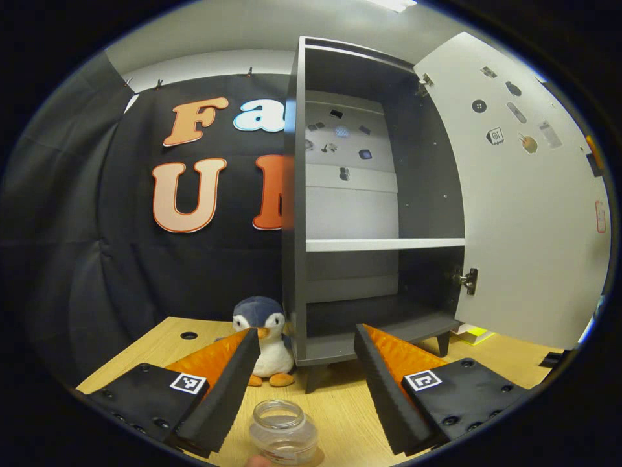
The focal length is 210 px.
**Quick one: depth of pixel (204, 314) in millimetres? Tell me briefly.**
Depth: 625 mm.

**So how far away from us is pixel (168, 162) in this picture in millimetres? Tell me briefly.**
Depth: 609 mm.

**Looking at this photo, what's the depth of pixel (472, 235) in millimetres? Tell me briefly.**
Roughly 318 mm.

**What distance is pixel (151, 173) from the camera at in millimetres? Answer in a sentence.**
Its depth is about 597 mm.

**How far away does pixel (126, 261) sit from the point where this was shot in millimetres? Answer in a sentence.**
That's 550 mm.

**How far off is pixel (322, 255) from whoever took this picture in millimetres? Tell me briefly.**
Maybe 533 mm.

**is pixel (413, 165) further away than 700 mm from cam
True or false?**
False.

